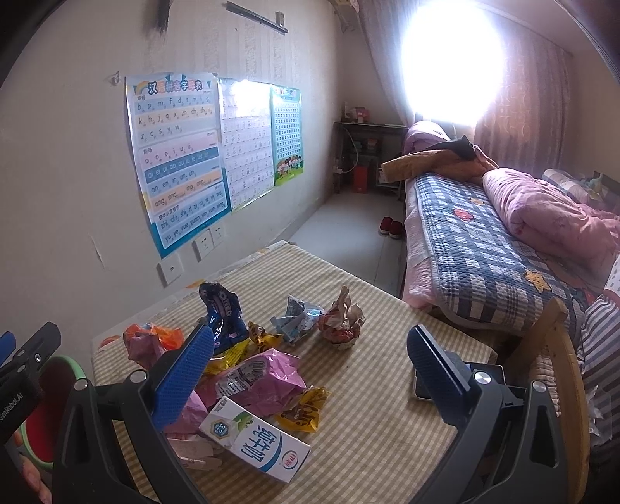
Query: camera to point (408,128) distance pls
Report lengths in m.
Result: It's about 1.851 m away.
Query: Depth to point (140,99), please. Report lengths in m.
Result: Estimated at 0.421 m.
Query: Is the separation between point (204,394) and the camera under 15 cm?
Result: nope
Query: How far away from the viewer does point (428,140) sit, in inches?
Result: 63.1 in, roughly.
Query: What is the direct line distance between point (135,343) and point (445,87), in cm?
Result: About 288.4 cm apart.
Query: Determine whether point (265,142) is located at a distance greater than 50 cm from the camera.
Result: yep
